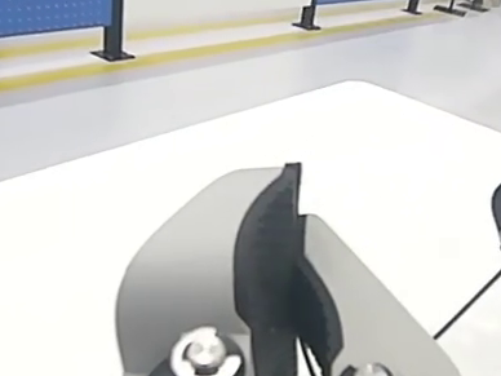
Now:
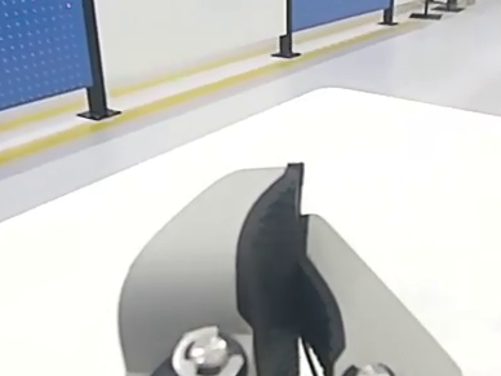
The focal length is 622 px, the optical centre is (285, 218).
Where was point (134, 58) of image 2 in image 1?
[156, 4]
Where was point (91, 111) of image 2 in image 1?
[105, 51]
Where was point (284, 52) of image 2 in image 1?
[305, 23]
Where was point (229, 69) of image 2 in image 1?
[248, 31]
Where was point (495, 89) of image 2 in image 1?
out of view
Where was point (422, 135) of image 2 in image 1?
[444, 145]
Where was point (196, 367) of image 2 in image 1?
moved
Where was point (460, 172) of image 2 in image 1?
[477, 189]
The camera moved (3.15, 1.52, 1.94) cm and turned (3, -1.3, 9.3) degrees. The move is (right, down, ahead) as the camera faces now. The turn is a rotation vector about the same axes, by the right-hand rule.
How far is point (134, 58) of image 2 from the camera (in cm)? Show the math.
Match in image 1: (156, 4)
Lens distortion: small
Corrected for the turn = (156, 4) rotated by (-3, 1.3, -9.3) degrees = (143, 63)
Disparity in x = 143 − 134 = 9 px, too small to triangulate
Estimated depth ≈ 295.6 cm
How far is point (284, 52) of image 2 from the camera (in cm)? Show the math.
Match in image 1: (305, 23)
Lens distortion: small
Corrected for the turn = (305, 23) rotated by (-3, 1.3, -9.3) degrees = (290, 56)
Disparity in x = 290 − 284 = 6 px, too small to triangulate
Estimated depth ≈ 376.0 cm
